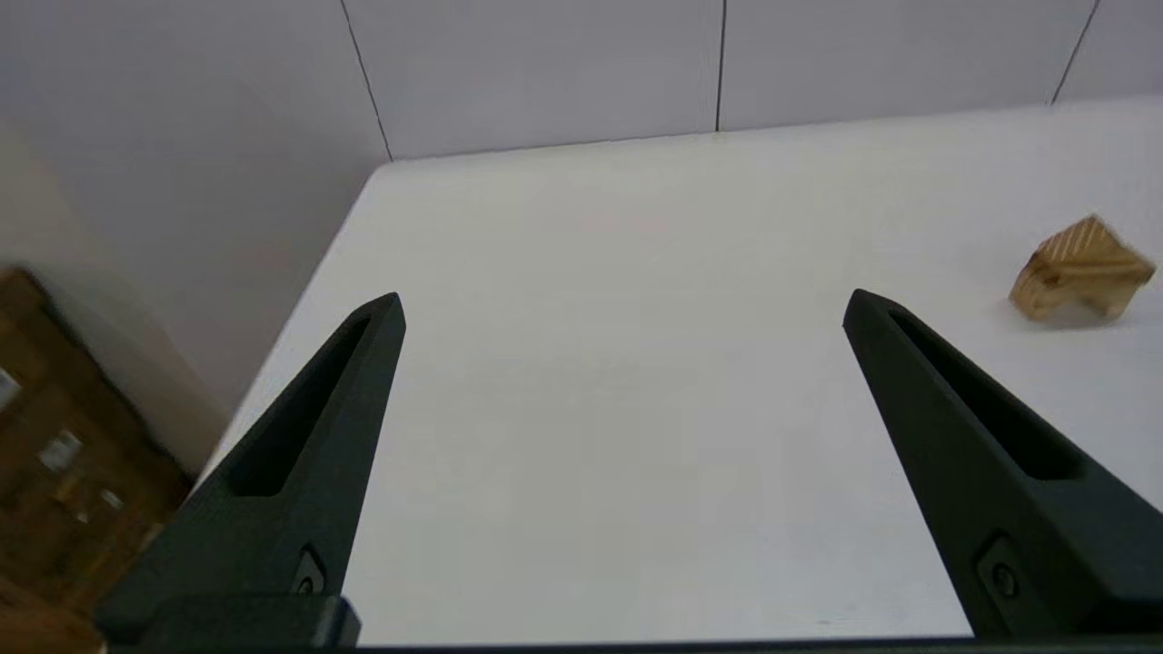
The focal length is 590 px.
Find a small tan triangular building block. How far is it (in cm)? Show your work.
Position in the image: (1084, 269)
Opposite edges: (1038, 246), (1119, 315)
Span in pixels = sqrt((1119 - 1038)^2 + (315 - 246)^2) = 106 px
Actual span ≈ 7.2 cm
Distance from the camera = focal length * actual span / span in pixels = 590 * 7.2 / 106 = 40.1 cm
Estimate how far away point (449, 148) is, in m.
0.71
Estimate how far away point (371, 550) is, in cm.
31.5
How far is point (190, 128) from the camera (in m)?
0.68
